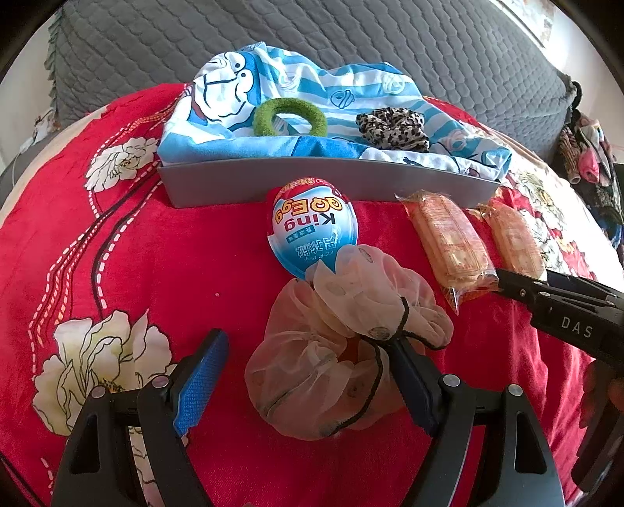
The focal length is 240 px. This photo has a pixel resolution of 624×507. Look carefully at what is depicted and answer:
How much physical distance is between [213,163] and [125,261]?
8.9cm

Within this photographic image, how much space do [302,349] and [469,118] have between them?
22.87 inches

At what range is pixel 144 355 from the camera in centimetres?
10.3

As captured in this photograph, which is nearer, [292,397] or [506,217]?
[292,397]

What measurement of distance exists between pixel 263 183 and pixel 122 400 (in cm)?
15.1

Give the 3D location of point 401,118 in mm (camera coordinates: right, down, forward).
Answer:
(103, -164, 214)

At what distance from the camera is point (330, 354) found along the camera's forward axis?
0.088 metres

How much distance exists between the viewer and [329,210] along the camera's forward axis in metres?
0.120

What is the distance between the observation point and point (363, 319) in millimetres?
93

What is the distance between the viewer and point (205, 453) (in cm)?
7.6

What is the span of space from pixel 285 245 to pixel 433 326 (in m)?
0.084

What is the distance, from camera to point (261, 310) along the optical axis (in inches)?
4.90

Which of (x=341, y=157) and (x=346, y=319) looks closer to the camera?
(x=346, y=319)

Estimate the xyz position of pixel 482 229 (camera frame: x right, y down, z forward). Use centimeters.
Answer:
(15.7, -3.5, 17.5)

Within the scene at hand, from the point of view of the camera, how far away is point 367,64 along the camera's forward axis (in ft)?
0.798

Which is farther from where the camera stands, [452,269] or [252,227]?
[252,227]

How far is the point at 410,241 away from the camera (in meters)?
0.158

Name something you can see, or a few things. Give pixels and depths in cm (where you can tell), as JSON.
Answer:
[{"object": "toy egg", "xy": [312, 230], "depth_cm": 11.7}, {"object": "green hair ring", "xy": [290, 116]}, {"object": "grey tray", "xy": [390, 183], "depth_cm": 16.8}, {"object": "sheer pink scrunchie", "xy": [339, 358]}, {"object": "leopard scrunchie", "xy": [394, 127]}]
